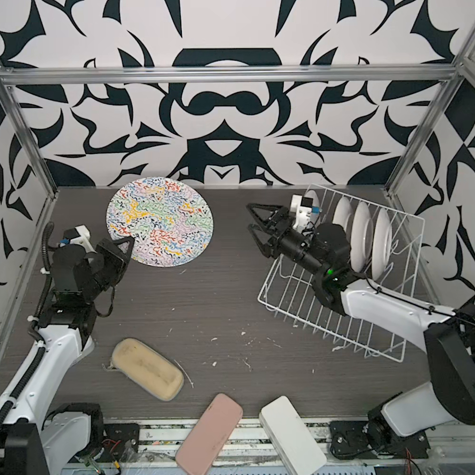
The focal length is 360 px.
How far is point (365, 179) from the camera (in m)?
1.26
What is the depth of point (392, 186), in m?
1.26
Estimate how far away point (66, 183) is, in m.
1.27
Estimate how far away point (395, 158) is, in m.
1.18
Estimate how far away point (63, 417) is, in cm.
62.5
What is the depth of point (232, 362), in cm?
86.4
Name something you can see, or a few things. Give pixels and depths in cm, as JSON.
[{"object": "beige glasses case", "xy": [148, 368], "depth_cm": 81.7}]
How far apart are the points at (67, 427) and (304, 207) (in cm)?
61.1
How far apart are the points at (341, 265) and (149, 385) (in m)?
0.49
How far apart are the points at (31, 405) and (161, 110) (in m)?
0.84
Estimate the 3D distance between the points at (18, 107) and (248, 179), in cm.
74.6
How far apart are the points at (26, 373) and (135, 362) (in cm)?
36.5
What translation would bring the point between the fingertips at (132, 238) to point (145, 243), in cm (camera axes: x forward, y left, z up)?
0.3, -3.1, -1.2
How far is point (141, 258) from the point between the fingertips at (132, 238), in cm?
5.6
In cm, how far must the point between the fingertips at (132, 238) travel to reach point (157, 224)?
7.2
